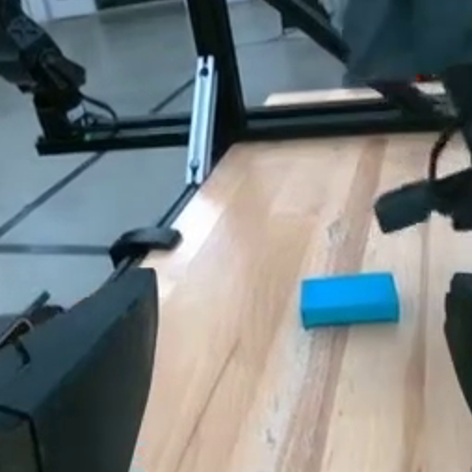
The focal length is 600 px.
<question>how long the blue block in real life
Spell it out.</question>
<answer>Two inches</answer>
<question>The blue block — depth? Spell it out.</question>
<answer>Fifteen inches</answer>
